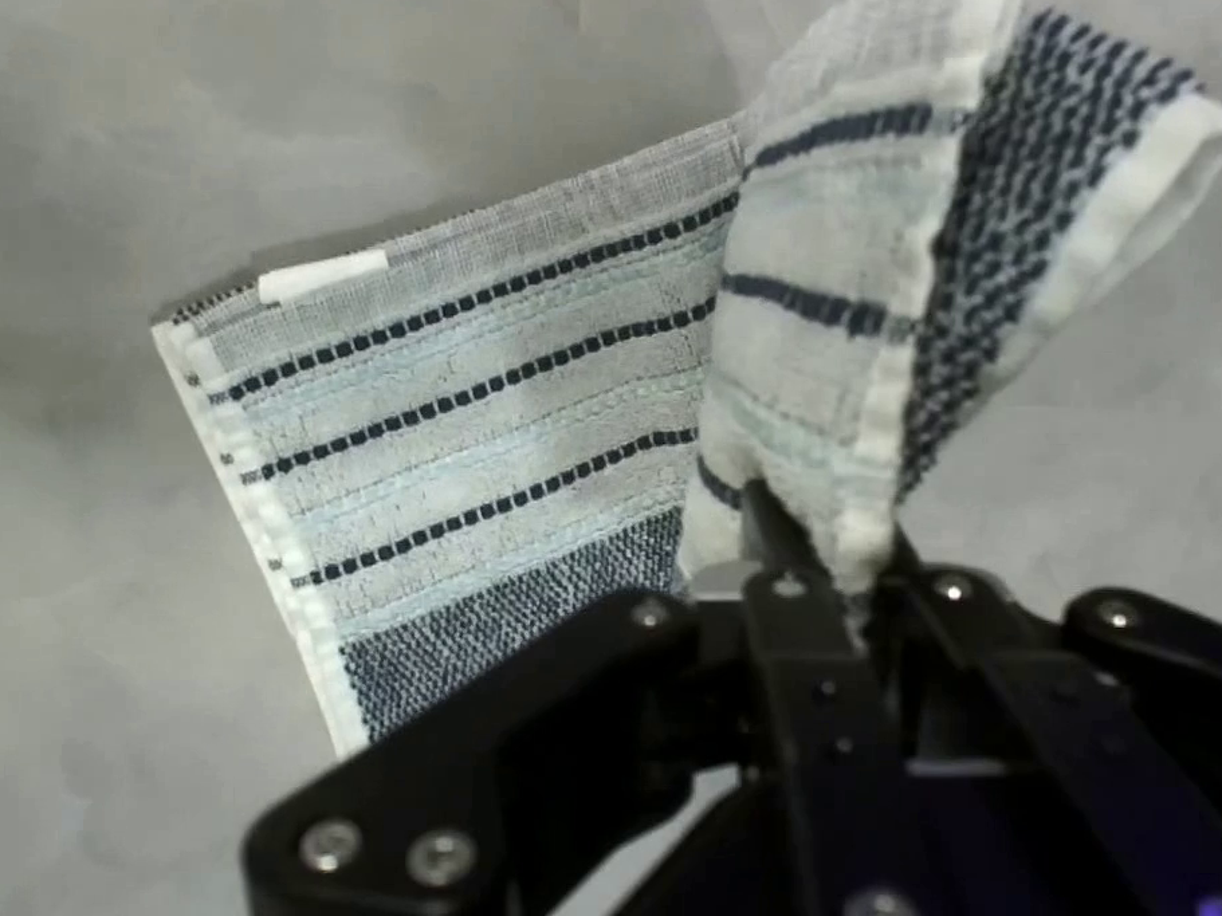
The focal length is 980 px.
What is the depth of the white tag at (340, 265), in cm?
30.2
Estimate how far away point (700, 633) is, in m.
0.125
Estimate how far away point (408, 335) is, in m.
0.322
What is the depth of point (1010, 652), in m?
0.107
